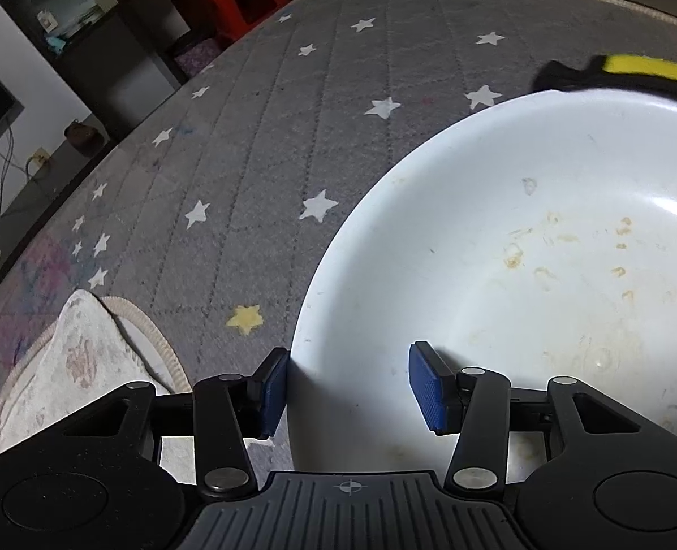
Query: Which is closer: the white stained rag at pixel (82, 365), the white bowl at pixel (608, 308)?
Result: the white bowl
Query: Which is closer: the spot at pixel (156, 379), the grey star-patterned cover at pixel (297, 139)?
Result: the spot at pixel (156, 379)
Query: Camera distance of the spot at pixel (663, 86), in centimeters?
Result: 12.9 cm
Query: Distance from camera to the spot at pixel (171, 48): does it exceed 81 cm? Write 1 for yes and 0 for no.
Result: 1
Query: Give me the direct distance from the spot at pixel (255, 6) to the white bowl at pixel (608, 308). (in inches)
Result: 82.4 in
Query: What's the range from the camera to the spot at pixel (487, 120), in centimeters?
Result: 16.6 cm
